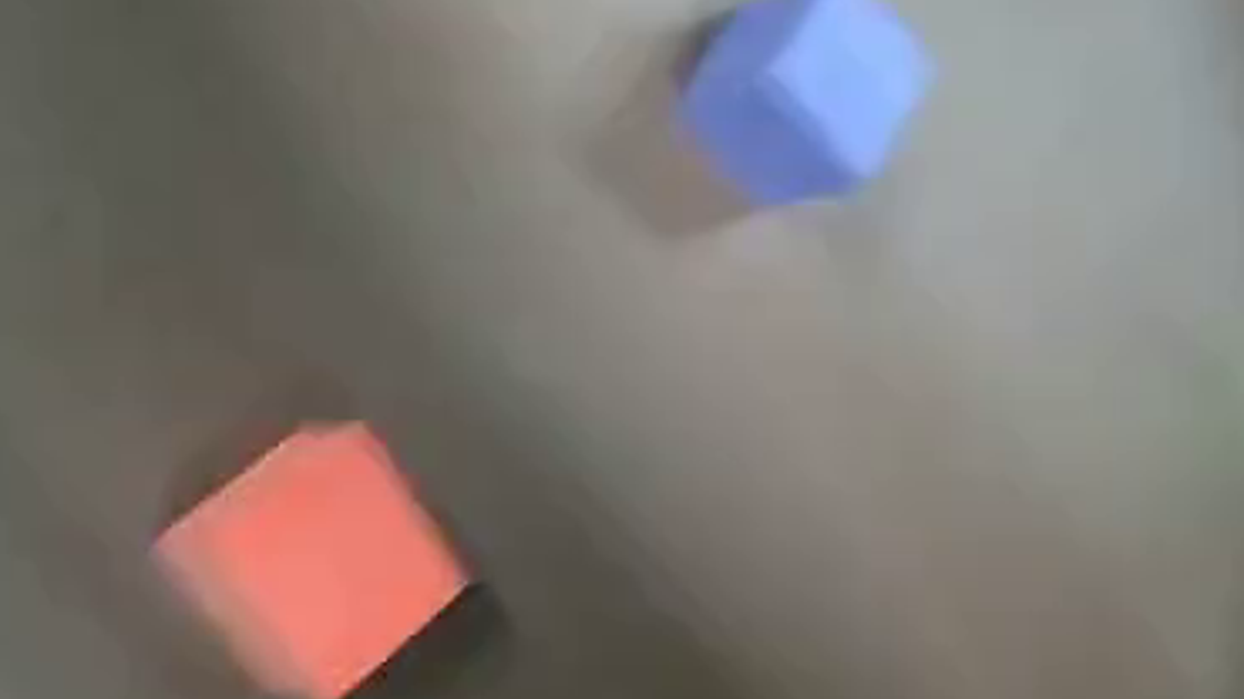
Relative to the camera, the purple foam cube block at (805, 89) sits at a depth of 0.47 meters.
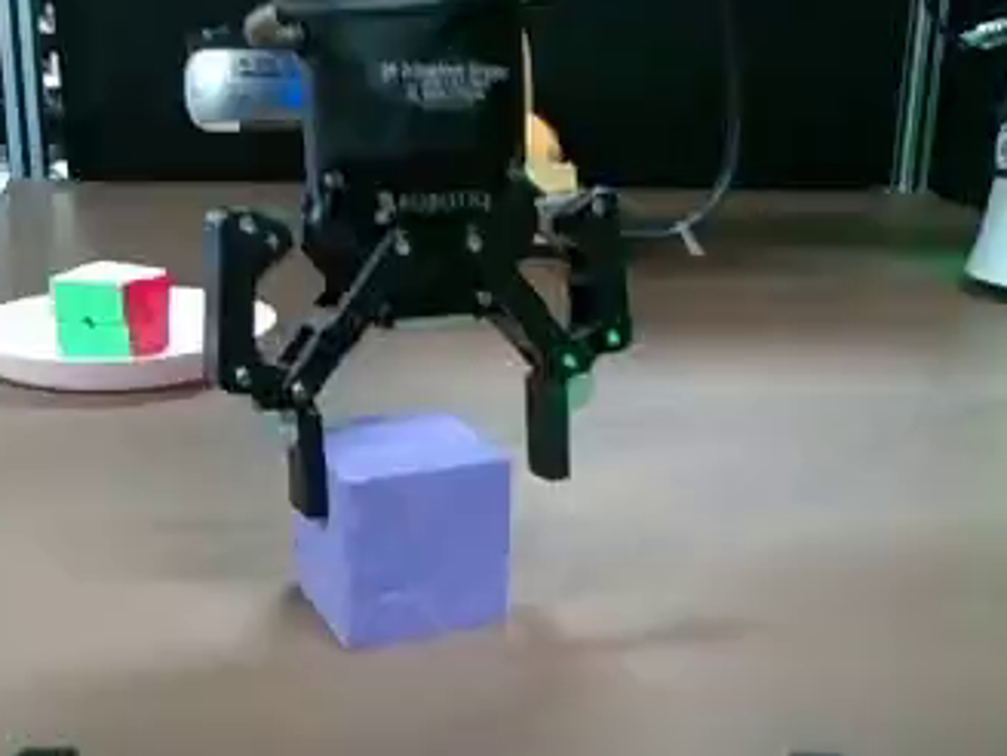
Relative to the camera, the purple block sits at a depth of 0.40 meters.
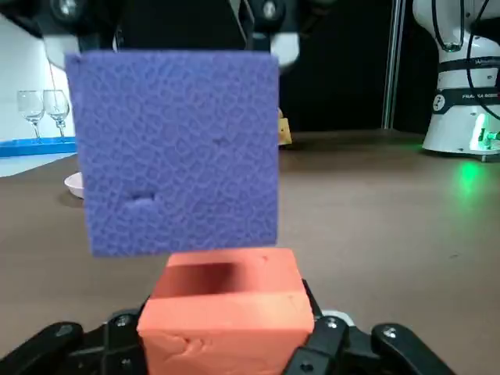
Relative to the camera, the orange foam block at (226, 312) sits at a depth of 0.10 meters.
